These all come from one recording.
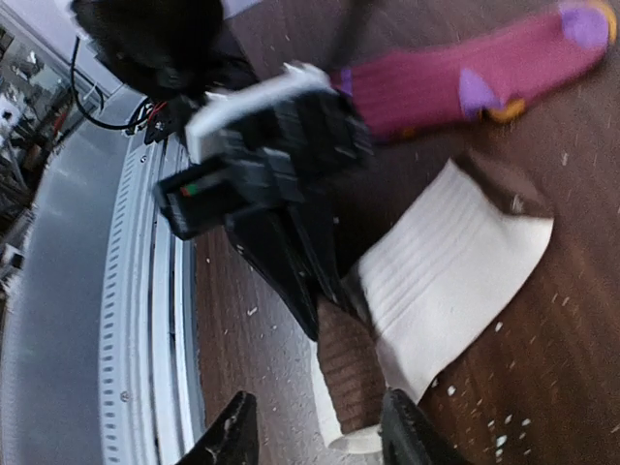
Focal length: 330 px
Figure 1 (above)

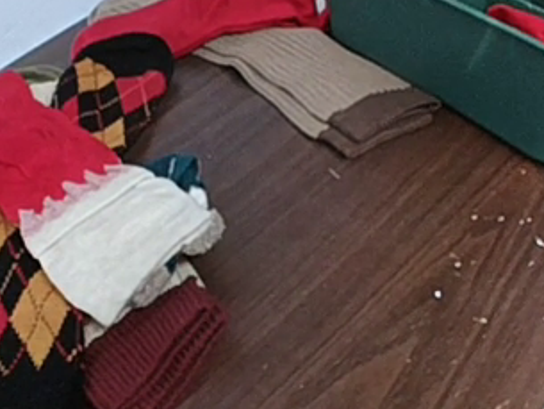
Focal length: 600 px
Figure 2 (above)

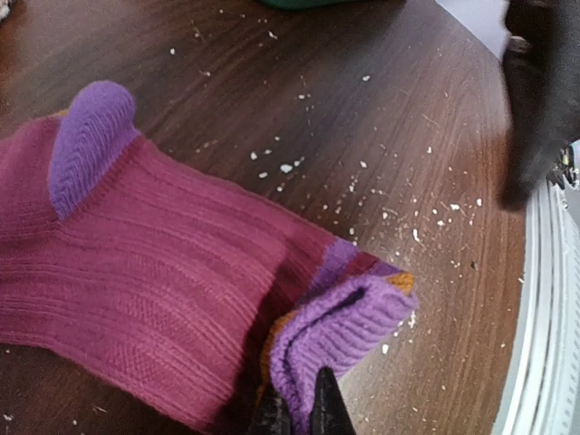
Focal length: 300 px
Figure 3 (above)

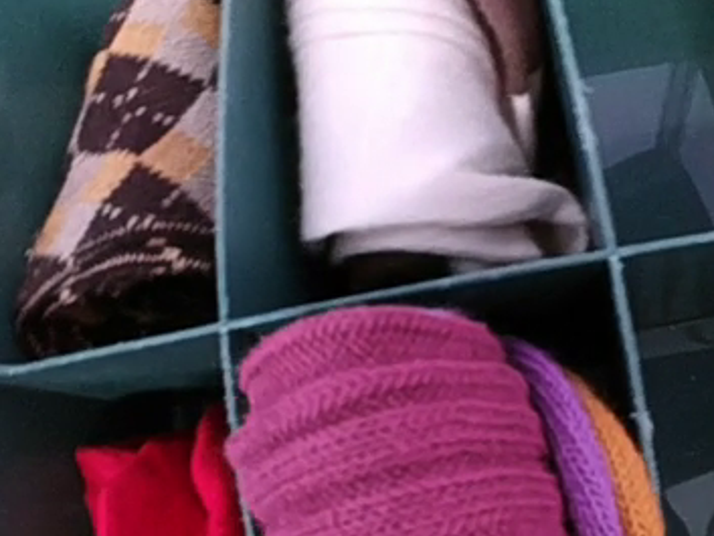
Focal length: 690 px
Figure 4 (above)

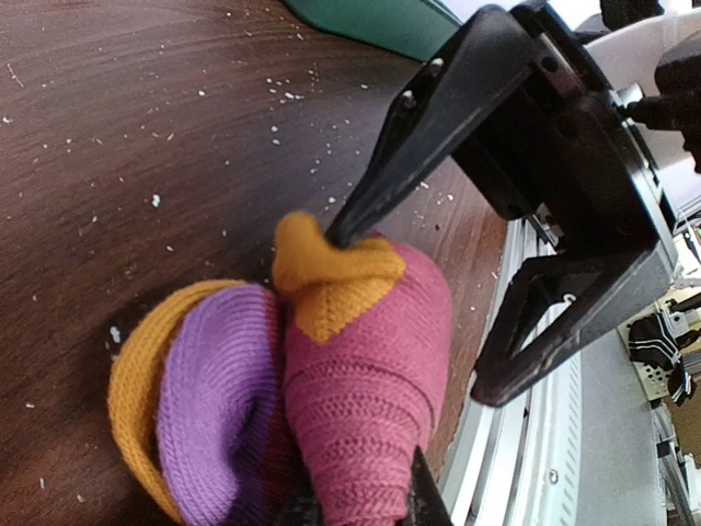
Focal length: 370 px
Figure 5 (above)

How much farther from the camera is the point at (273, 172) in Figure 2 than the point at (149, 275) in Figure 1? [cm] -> 7.2 cm
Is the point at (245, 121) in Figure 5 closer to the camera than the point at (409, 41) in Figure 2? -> yes
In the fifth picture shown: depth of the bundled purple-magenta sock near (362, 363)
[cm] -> about 8.2 cm
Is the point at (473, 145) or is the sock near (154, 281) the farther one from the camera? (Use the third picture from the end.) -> the point at (473, 145)
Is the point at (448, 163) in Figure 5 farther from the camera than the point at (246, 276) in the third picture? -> yes
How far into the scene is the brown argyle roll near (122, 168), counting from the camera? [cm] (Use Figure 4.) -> about 13.9 cm
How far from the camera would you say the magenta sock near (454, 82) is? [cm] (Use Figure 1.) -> about 20.9 cm
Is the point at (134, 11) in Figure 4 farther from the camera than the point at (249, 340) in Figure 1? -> no
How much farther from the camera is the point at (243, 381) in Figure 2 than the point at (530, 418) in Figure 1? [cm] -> 13.8 cm
